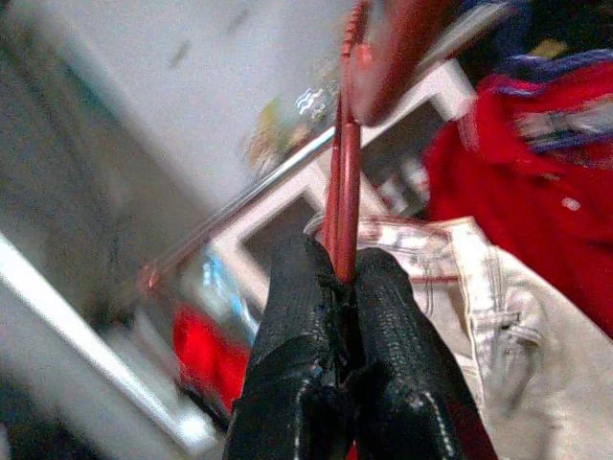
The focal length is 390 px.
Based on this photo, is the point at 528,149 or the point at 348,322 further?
the point at 528,149

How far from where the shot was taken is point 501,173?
1.272 ft

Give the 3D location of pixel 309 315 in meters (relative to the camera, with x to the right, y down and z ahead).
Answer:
(0.000, 0.014, 0.062)

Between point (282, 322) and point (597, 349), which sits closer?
point (282, 322)

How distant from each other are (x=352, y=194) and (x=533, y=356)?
1.090 feet

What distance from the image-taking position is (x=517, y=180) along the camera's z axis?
1.273 ft

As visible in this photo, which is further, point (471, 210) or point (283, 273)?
point (471, 210)

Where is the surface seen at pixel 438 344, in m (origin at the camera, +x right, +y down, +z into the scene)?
(0.022, 0.020, 0.065)

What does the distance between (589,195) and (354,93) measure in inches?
13.28

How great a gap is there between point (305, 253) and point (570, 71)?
0.34 m

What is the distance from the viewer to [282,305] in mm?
68

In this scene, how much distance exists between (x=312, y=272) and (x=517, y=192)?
1.237ft

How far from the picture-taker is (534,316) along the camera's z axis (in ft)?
1.08

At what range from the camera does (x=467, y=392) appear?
62 mm

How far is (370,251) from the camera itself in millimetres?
91

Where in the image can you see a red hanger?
(344,163)

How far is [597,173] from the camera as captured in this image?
0.33 metres

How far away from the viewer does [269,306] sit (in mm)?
71
